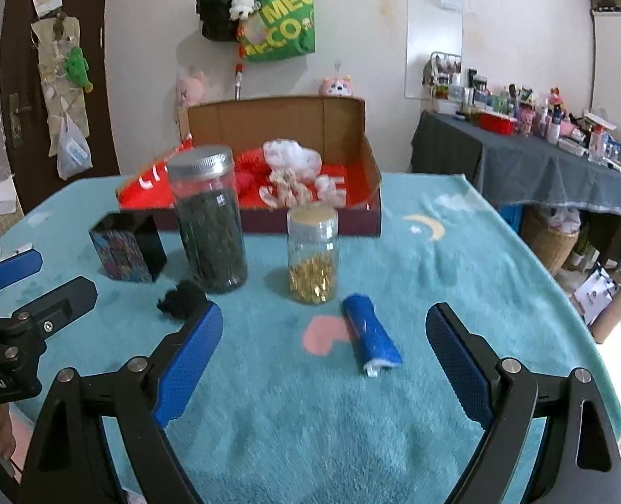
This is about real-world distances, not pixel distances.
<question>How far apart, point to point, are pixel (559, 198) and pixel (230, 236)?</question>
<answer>41.5 inches</answer>
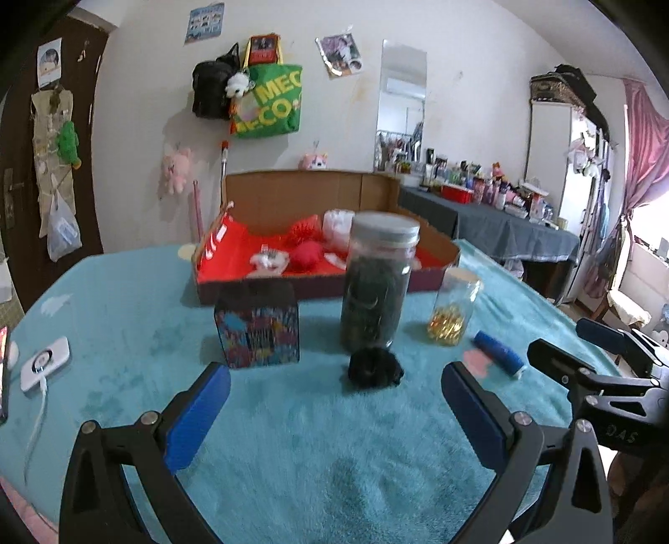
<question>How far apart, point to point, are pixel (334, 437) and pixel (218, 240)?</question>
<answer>13.9 inches</answer>
